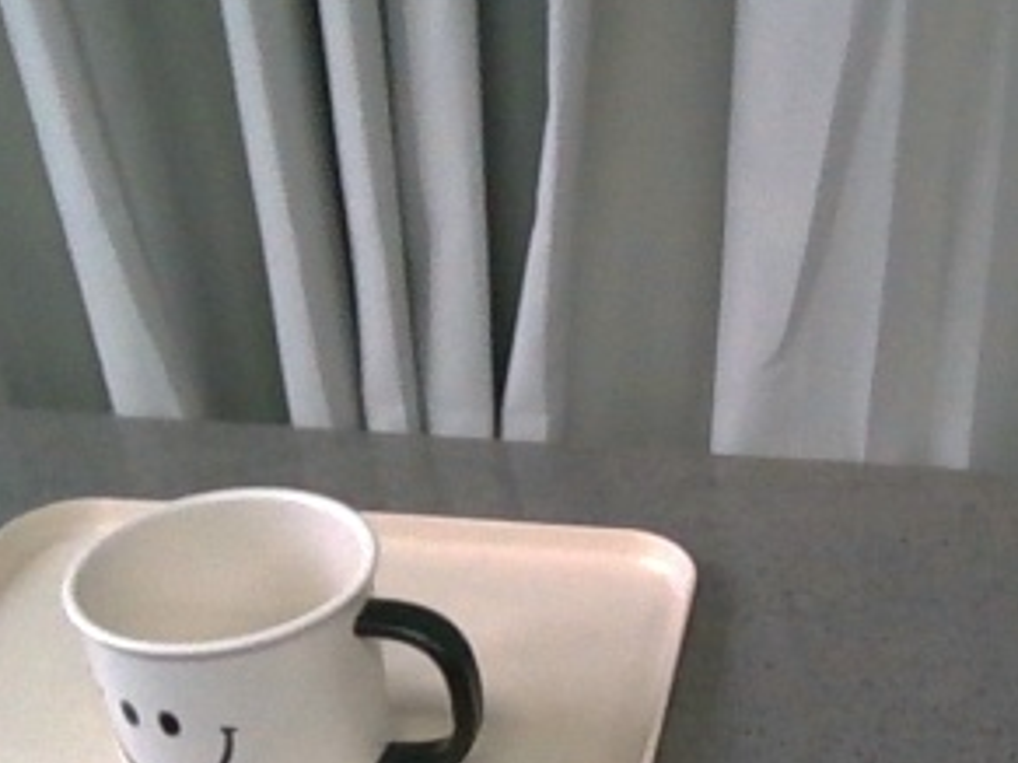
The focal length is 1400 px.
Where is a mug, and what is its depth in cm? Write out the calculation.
Position in the image: (257, 747)
Endpoints: (110, 715), (420, 606)
Apparent span = sqrt((420 - 110)**2 + (715 - 606)**2) = 329 px
True span ~ 9.7 cm
Distance = focal length * true span / apparent span = 1400 * 9.7 / 329 = 41.3 cm
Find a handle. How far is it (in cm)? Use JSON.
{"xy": [390, 621], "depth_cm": 43.1}
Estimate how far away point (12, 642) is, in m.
0.556
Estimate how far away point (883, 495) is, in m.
0.660
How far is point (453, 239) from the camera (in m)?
0.653
